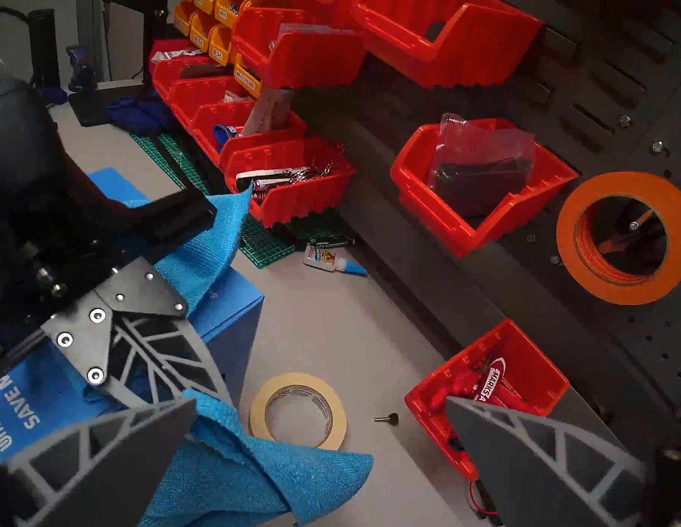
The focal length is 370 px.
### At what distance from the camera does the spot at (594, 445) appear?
66mm

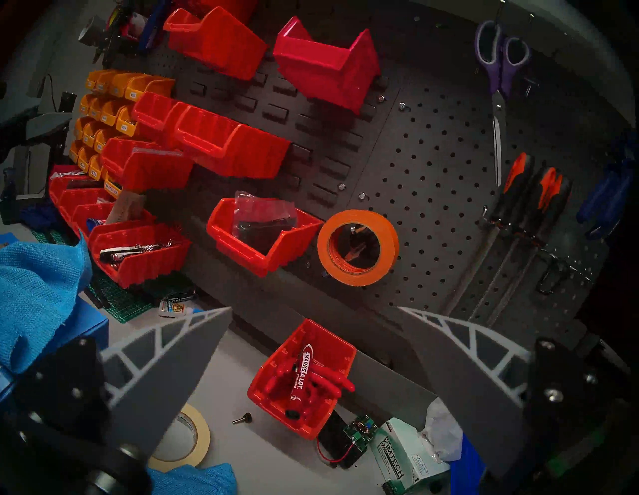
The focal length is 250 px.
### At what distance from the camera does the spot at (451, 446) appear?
325mm

